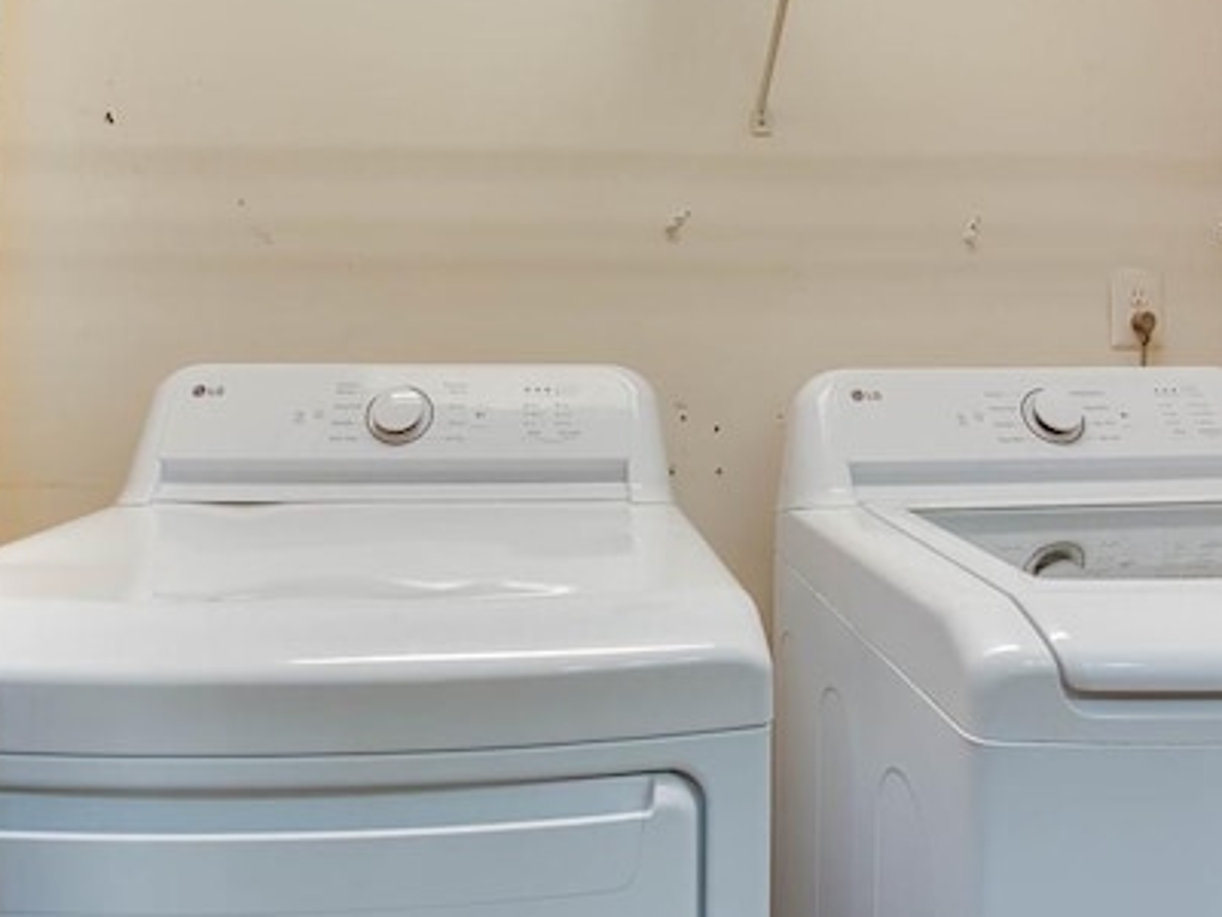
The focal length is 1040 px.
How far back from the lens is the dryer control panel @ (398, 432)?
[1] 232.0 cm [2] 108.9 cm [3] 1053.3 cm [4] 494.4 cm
[2]

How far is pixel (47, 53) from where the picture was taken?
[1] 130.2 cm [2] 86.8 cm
[1]

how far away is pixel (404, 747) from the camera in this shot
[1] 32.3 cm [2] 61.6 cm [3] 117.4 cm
[2]

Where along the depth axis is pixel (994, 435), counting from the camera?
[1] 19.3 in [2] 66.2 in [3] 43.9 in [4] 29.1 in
[3]

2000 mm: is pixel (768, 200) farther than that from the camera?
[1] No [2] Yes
[1]

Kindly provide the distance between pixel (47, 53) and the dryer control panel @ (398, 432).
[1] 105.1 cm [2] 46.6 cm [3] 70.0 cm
[3]

